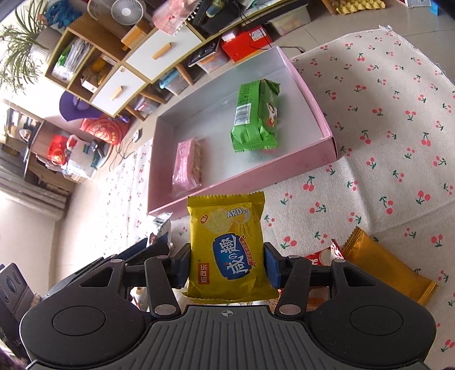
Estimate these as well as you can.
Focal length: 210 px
With a gradient filter shading the lower part of the frame, which of the pink packet at pixel <187, 167> or the orange-gold sachet at pixel <361, 251> receives heavier shading?
the orange-gold sachet

Always grabbing the leftmost remaining item in view, which of the pink packet at pixel <187, 167> or the orange-gold sachet at pixel <361, 251> gets picked second?
the orange-gold sachet

If you number the objects in this photo along a horizontal line so that the orange-gold sachet at pixel <361, 251> gets a larger number than the pink packet at pixel <187, 167>, do you start counting from the right or left?
left

